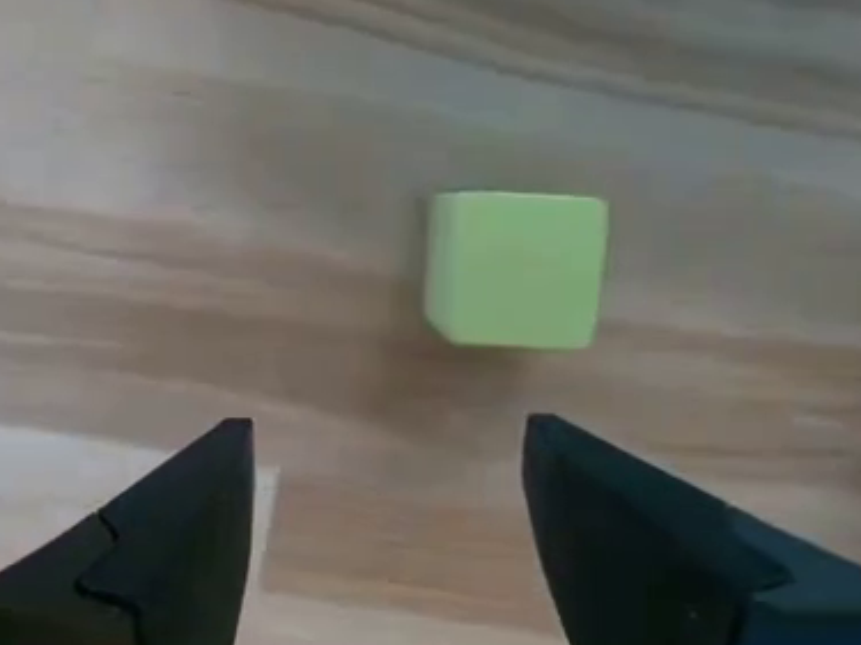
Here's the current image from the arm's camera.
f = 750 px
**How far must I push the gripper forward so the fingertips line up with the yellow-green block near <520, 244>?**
4.3 centimeters ahead.

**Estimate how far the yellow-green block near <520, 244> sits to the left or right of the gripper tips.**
2.7 centimeters right or so.

